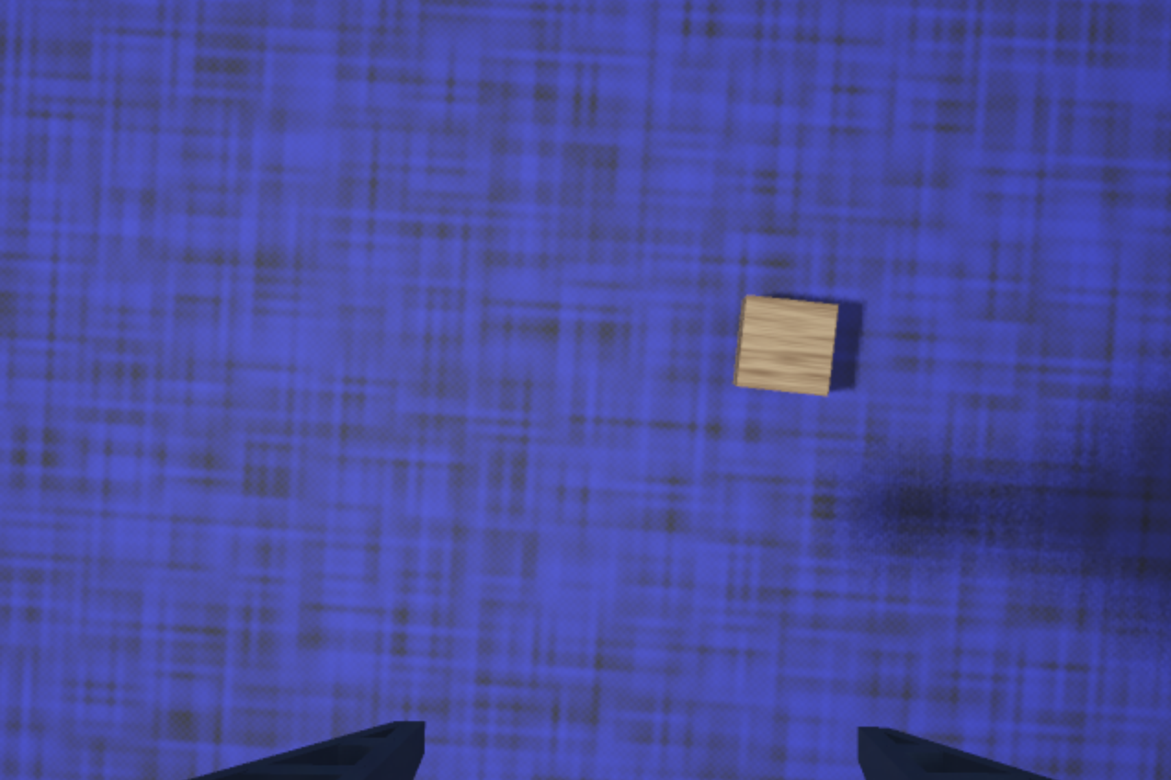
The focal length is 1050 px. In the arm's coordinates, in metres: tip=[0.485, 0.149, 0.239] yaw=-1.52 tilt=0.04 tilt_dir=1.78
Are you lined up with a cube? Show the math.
Cube: pixel (785, 344)
Spot straight below the gripper: (667, 518)
Gap right in the image: about 0.039 m
Gap up in the image: about 0.062 m
Image right, in the arm's axes = (cos(yaw), sin(yaw)) = (cos(-1.52), sin(-1.52)) = (0.051, -0.999)
Image up, in the arm's axes = (-sin(yaw), cos(yaw)) = (0.999, 0.051)
Move = gap right * image right + gap up * image up = 0.039 * (0.051, -0.999) + 0.062 * (0.999, 0.051) = (0.064, -0.036) m
Goal = tip + move = (0.485, 0.149) + (0.064, -0.036) = (0.549, 0.113) m
Distance to move = sqrt(0.064^2 + (-0.036)^2) = 0.073 m
Lined up (within 0.02 m)? 0.073 >= 0.02, so no
